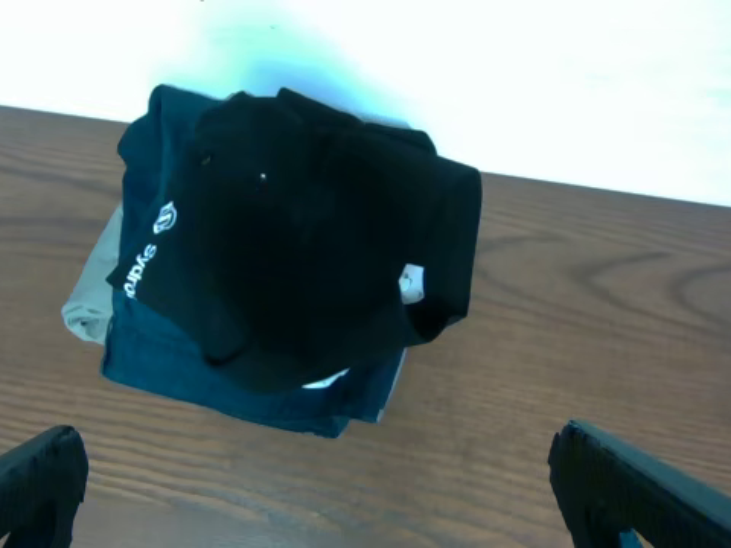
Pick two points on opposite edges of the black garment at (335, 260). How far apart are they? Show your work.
Real span ≈ 22.4 cm
Edge pixels: (173, 170), (447, 323)
Span in the image = √((447 − 173)² + (323 − 170)²) = 314 px
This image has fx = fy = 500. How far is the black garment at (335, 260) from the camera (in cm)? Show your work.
Depth = focal length × real span / span in the image = 500 × 22.4 / 314 = 35.7 cm
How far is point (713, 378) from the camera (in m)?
0.448
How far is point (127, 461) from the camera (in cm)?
40.0
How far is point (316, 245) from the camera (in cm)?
34.0
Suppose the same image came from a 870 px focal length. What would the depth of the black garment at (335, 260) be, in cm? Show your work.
Depth = focal length × real span / span in the image = 870 × 22.4 / 314 = 62.1 cm
